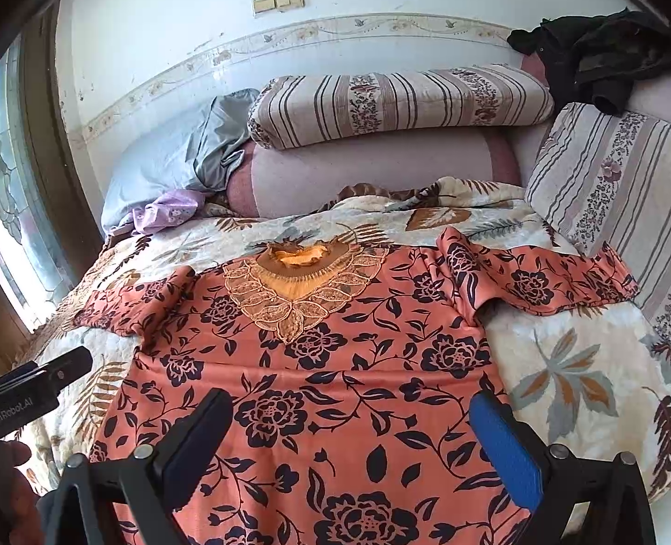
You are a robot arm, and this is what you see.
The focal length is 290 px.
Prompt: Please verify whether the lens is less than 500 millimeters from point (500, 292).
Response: Yes

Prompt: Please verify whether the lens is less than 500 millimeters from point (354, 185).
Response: No

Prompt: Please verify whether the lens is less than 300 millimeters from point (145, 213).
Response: No

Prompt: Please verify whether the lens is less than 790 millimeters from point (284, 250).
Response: Yes

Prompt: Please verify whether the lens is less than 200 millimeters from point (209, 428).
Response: Yes

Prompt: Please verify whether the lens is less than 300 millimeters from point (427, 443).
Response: Yes

